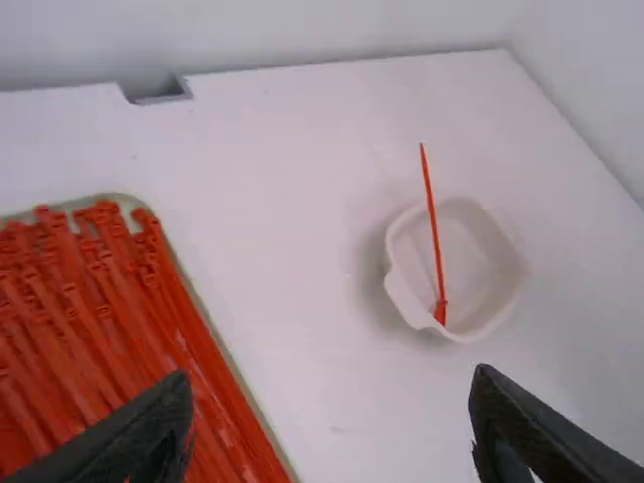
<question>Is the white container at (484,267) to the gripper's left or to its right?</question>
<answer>Right.</answer>
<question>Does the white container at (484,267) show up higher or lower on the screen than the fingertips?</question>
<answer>Higher.</answer>
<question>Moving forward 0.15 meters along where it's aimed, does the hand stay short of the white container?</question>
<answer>Yes.</answer>
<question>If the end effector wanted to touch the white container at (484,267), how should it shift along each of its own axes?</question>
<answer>Right: 0.188 meters; down: 0.163 meters; forward: 0.350 meters.</answer>
